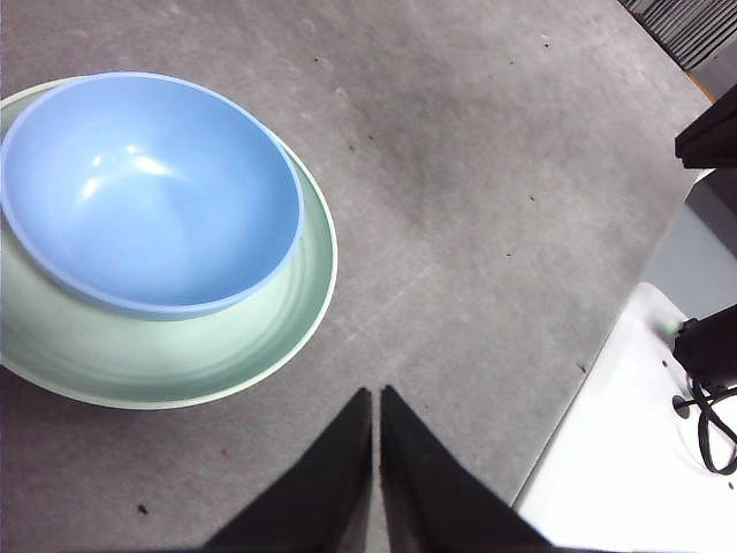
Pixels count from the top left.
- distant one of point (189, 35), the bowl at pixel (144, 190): point (189, 35)
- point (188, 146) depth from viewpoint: 30cm
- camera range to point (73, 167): 27cm
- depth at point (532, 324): 41cm
